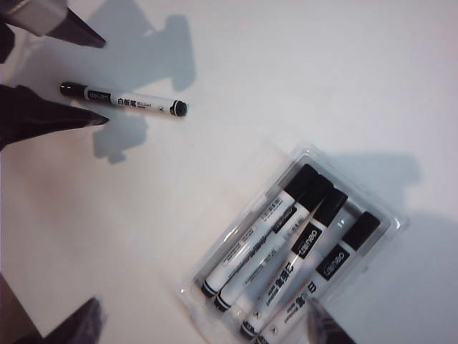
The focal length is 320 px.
After a 0.12 metres push forward along its pointing axis, is the end effector still shy of the loose marker near (122, 101)? Write 1 for yes and 0 for no. 1
Sideways, where's the loose marker near (122, 101) compared to the fingertips? Tell me briefly. About 0.11 metres left, I think.
How long is a straight line from the fingertips to the box near (345, 213)? Tell me briefly. The fingertips are 0.21 metres from the box near (345, 213).
State the distance between the gripper fingertips and the boxed markers near (275, 244). Tell me briefly. About 0.19 metres.
